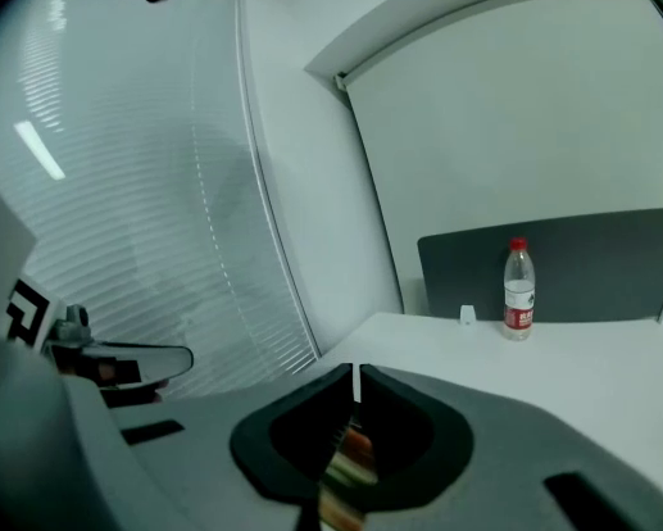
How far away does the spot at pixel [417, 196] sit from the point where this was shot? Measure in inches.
23 inches.

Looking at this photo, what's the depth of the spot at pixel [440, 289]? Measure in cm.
46 centimeters.

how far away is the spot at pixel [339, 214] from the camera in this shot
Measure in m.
0.65 meters.

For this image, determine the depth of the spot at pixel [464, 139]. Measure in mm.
425 millimeters.

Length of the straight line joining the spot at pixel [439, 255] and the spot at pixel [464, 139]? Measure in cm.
37 centimeters.

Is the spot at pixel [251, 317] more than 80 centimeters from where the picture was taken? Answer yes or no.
No.

